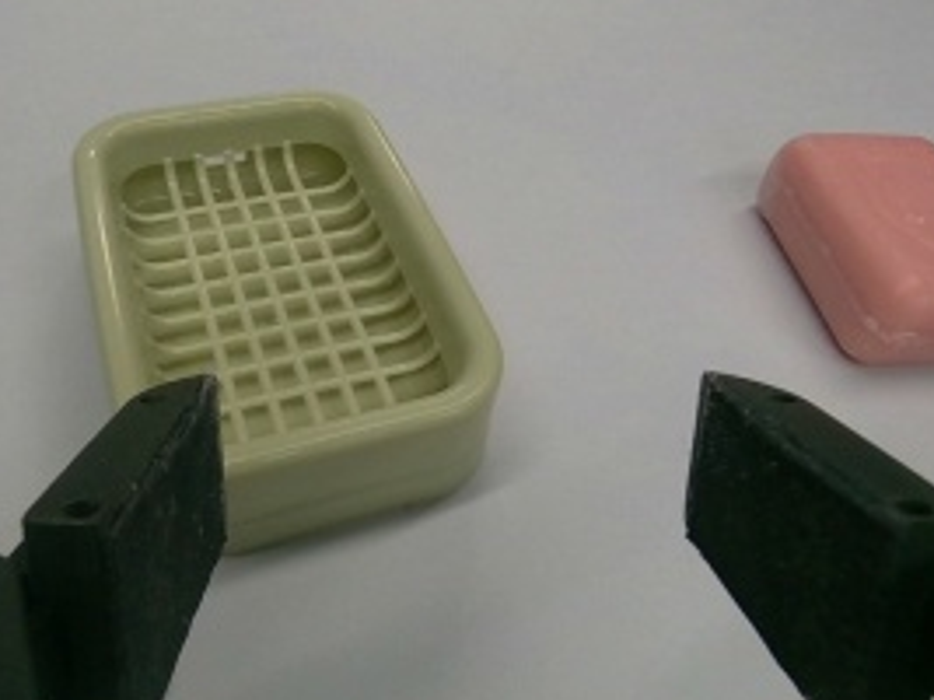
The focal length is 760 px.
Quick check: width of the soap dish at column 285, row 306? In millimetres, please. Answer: 82 mm
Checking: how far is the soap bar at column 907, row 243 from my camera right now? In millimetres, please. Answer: 207 mm
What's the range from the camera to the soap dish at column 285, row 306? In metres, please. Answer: 0.193 m
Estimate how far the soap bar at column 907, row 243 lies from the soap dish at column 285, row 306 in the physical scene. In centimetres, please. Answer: 17.1 cm
